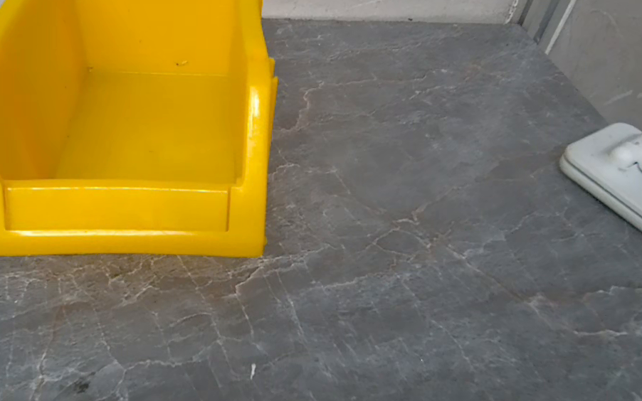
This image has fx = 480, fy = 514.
- true distance the surface at (411, 394) to the surface at (624, 26): 14.1 inches
- the surface at (534, 69) distance from lens: 16.0 inches
- further back: the surface at (411, 394) or the surface at (628, 164): the surface at (628, 164)
- viewer distance to the surface at (624, 26): 16.3 inches
- extra camera distance the surface at (386, 144) compared to the surface at (292, 350): 4.2 inches
- the surface at (289, 337) camera depth: 8.1 inches
- the surface at (534, 69) → the surface at (292, 350) length: 12.4 inches
